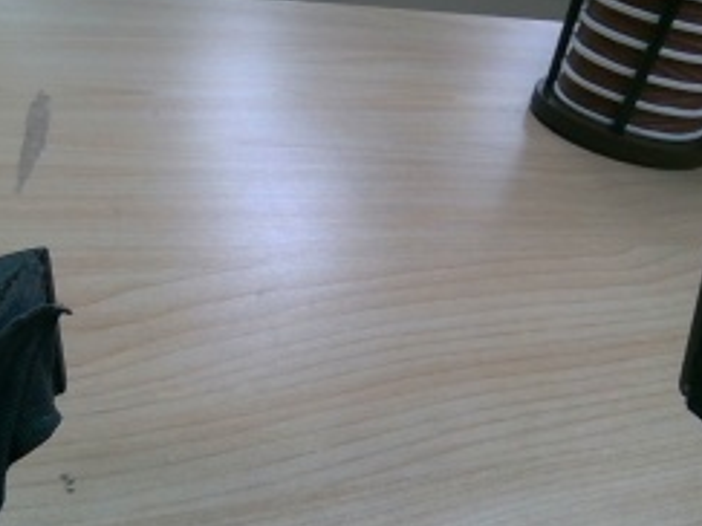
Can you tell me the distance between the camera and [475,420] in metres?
0.180

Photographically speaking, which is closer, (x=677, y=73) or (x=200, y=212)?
(x=200, y=212)

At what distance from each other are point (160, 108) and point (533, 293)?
195 mm

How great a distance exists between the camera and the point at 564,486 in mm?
167

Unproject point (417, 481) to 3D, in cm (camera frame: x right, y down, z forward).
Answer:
(1.6, 5.5, 16.0)

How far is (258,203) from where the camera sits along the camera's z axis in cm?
24.9

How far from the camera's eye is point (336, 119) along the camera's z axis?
0.326 metres

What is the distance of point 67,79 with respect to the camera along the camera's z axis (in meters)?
0.310

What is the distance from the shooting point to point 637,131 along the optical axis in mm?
345

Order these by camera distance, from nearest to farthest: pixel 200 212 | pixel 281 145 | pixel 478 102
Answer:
pixel 200 212
pixel 281 145
pixel 478 102

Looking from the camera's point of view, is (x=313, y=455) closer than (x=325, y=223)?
Yes

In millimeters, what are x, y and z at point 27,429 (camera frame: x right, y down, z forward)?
(-40, 21, 75)

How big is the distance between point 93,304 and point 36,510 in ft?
0.225

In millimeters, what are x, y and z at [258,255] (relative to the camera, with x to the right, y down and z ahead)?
(-33, -3, 222)

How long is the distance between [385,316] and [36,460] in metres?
0.112

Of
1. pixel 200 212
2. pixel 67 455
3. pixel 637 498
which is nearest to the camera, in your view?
pixel 67 455

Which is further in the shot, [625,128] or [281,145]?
[625,128]

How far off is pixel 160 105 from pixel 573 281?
207 mm

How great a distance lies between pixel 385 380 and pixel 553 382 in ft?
0.176

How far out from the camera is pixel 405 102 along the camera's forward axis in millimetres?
362

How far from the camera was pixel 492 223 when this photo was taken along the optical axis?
269 millimetres

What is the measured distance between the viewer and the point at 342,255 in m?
0.232

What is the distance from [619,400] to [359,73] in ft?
0.857
